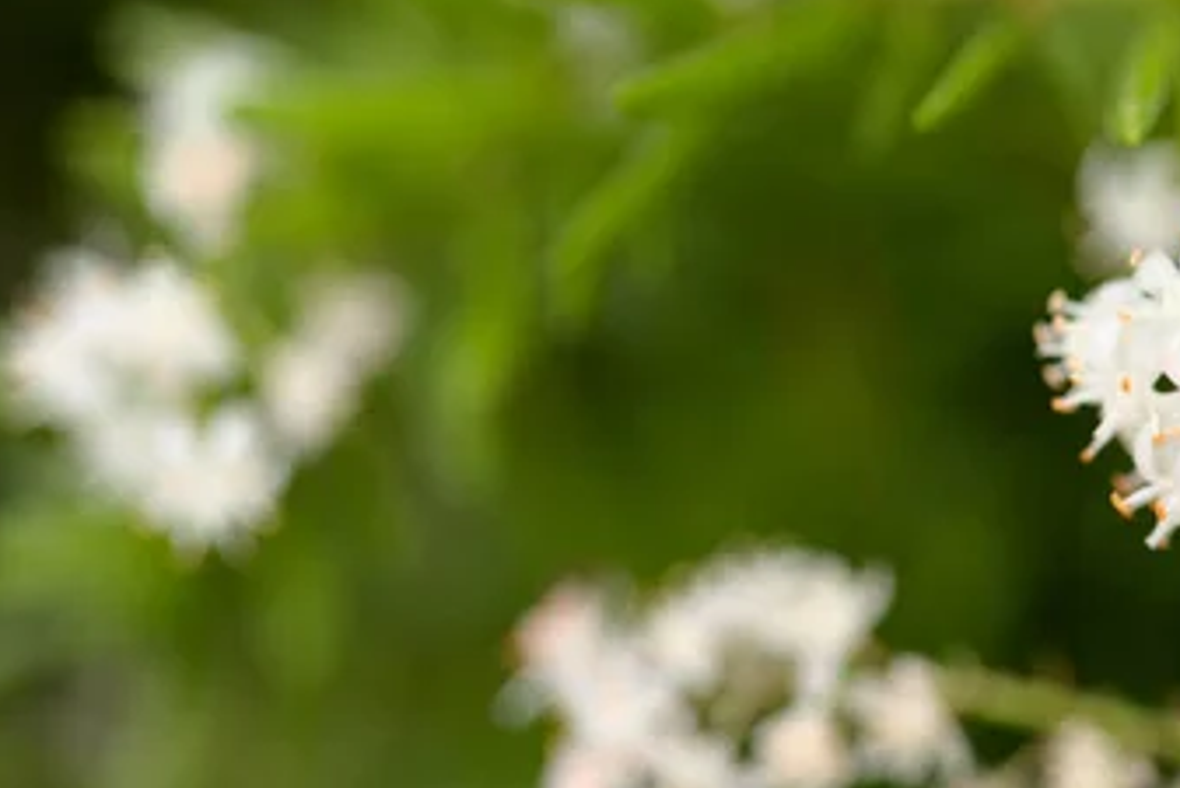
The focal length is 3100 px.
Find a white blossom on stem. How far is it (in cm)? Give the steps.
Location: (726, 695)
Endpoints: (505, 702), (936, 691)
Size in pixels = sqrt((936 - 505)^2 + (702 - 691)^2) = 431 px
Real size: about 2.2 cm
Depth = focal length * real size / size in pixels = 3100 * 2.2 / 431 = 15.8 cm
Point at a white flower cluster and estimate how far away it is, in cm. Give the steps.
Location: (183, 337)
Endpoints: (190, 551), (201, 50)
Size in pixels = sqrt((201 - 190)^2 + (551 - 50)^2) = 501 px
Real size: about 2.9 cm
Depth = focal length * real size / size in pixels = 3100 * 2.9 / 501 = 17.9 cm
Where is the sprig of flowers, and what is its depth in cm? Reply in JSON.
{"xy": [859, 716], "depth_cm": 16.0}
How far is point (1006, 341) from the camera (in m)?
0.211
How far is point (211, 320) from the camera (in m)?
0.180
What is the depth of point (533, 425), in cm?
22.4
